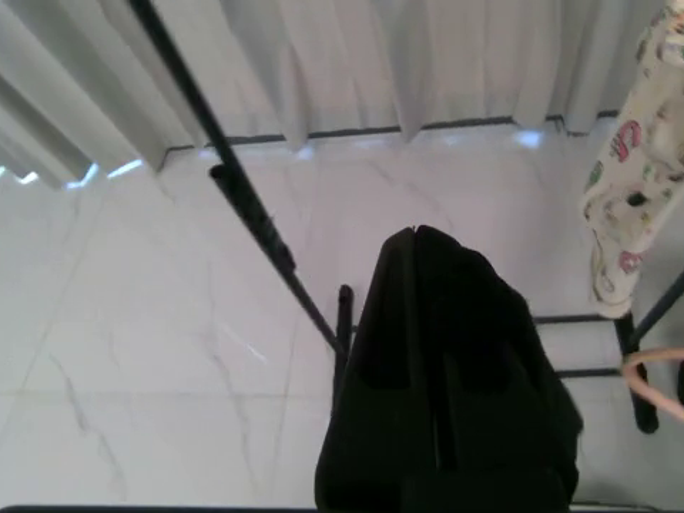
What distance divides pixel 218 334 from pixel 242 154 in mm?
674

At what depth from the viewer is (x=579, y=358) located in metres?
1.12

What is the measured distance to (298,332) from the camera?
4.272ft

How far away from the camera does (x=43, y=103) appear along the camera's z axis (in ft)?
4.91

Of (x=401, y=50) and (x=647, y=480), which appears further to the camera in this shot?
(x=401, y=50)

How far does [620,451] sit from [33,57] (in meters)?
1.85

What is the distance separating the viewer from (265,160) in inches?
65.12

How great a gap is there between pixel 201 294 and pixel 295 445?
0.54m

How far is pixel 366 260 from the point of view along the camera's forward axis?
4.524 feet

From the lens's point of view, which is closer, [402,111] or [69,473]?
[69,473]

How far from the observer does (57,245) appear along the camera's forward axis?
1.63m

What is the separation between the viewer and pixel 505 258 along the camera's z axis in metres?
1.29

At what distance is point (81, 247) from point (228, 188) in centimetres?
119.4

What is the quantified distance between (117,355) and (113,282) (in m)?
0.25

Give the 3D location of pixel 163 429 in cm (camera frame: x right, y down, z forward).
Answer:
(-46.3, 45.3, 123.9)

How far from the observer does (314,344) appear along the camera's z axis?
127.6 centimetres

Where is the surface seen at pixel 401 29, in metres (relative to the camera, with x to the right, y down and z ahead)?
(0.165, -0.626, 1.266)

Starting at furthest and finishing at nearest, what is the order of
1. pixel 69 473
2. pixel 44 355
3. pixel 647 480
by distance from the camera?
pixel 44 355 > pixel 69 473 > pixel 647 480

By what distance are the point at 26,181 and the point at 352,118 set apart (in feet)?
4.08

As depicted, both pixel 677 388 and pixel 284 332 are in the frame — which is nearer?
pixel 677 388

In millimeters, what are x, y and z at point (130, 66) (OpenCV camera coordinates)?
(-647, -586, 1472)

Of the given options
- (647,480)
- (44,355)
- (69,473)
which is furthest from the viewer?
(44,355)

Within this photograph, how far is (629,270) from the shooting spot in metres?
0.49
